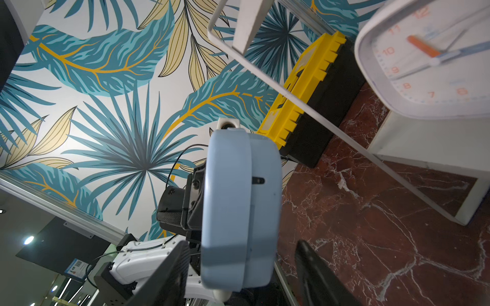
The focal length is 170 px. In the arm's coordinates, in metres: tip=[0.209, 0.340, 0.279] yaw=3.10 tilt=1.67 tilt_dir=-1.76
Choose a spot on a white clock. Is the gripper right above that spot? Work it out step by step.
White clock: at (422, 42)
Spot straight below the gripper: below the image
Offset right in the image ≈ 0.157 m
Offset up in the image ≈ 0.054 m
Image right, in the arm's axes = (cos(yaw), sin(yaw)) = (cos(3.10), sin(3.10)) = (-0.999, 0.042)
Image up, in the arm's axes = (-sin(yaw), cos(yaw)) = (-0.042, -0.999)
Move = offset right · image right + offset up · image up = 0.157 · (-0.999, 0.042) + 0.054 · (-0.042, -0.999) = (-0.159, -0.047) m
Target = tip + move = (0.209, 0.340) + (-0.159, -0.047) = (0.050, 0.293) m
Distance to move = √((-0.159)² + (-0.047)²) = 0.166 m
Lined up (within 0.02 m)? 0.166 ≥ 0.02, so no
